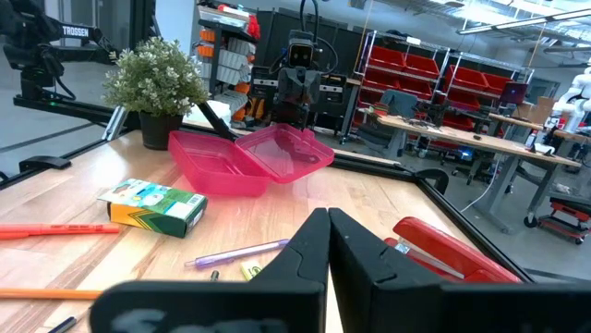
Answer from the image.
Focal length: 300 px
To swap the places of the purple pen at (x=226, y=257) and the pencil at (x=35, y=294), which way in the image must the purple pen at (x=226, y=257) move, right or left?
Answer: left
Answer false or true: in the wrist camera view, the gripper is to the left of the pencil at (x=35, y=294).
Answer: false
